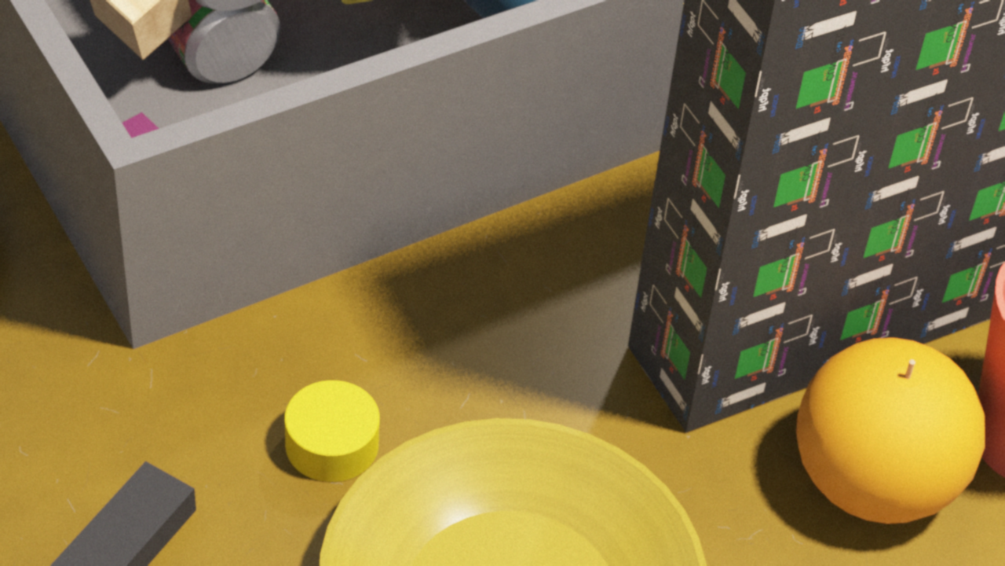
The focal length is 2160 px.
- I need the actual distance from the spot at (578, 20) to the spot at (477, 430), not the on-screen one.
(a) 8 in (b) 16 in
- a
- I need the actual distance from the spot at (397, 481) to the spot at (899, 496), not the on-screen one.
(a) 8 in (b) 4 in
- a
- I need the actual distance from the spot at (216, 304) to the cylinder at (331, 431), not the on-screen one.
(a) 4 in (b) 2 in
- a
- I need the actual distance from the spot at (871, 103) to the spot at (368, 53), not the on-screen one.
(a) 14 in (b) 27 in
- a
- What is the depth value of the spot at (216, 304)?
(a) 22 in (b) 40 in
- b
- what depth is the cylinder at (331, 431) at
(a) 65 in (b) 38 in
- b
